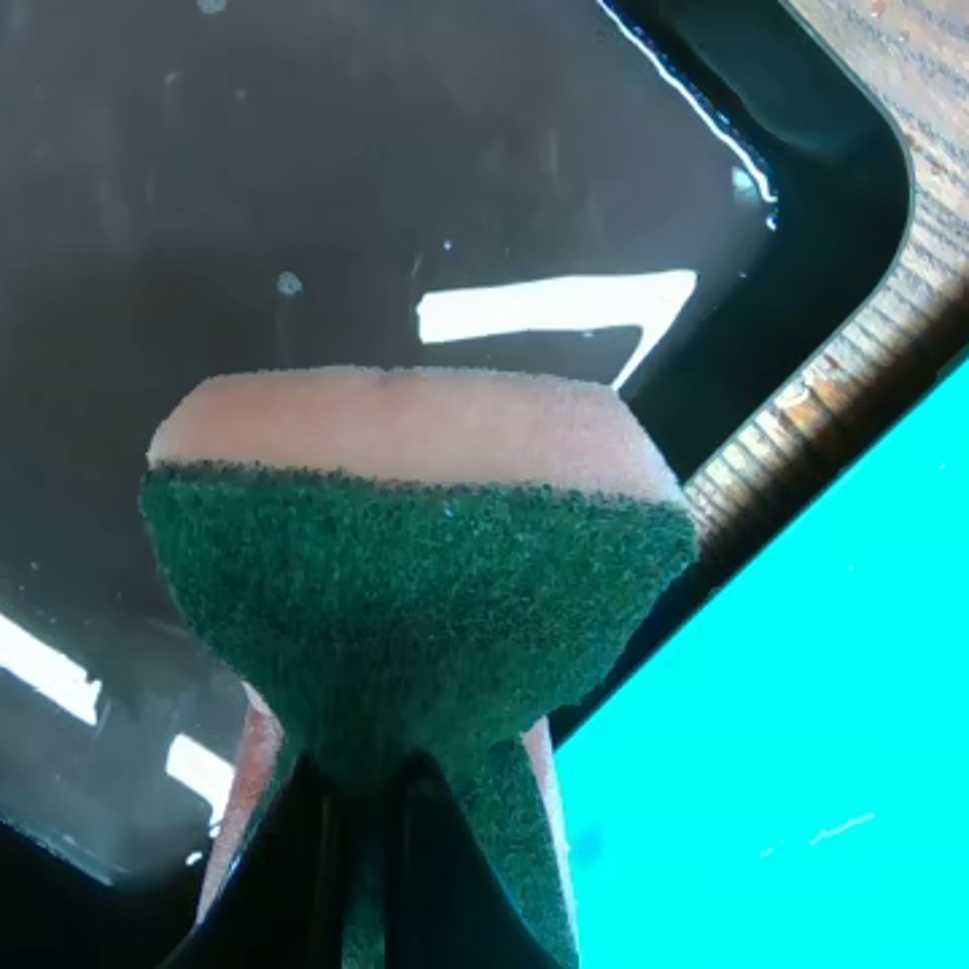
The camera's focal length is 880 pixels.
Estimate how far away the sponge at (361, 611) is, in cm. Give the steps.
Physical size: about 4.5 cm
Endpoints: (157, 552), (599, 680)
Size in pixels = sqrt((599 - 157)^2 + (680 - 552)^2) = 460 px
Distance = focal length * physical size / size in pixels = 880 * 4.5 / 460 = 8.6 cm
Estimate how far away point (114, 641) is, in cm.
22.9
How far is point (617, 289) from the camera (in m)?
0.21
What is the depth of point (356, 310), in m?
0.21
